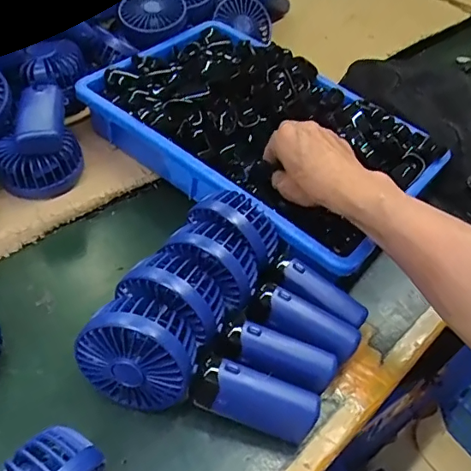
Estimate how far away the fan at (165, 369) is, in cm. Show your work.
Endpoints: (89, 320), (297, 444)
Physical span ≈ 18.7 cm
Span in pixels = √((297 − 89)² + (444 − 320)²) = 242 px
Focal length ≈ 490 px
Depth = focal length × physical span / span in pixels = 490 × 18.7 / 242 = 37.9 cm
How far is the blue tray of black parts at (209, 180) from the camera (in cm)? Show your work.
Endpoints: (75, 84), (371, 243)
Physical span ≈ 38.4 cm
Span in pixels = √((371 − 75)² + (243 − 84)²) = 336 px
Depth = focal length × physical span / span in pixels = 490 × 38.4 / 336 = 56.0 cm
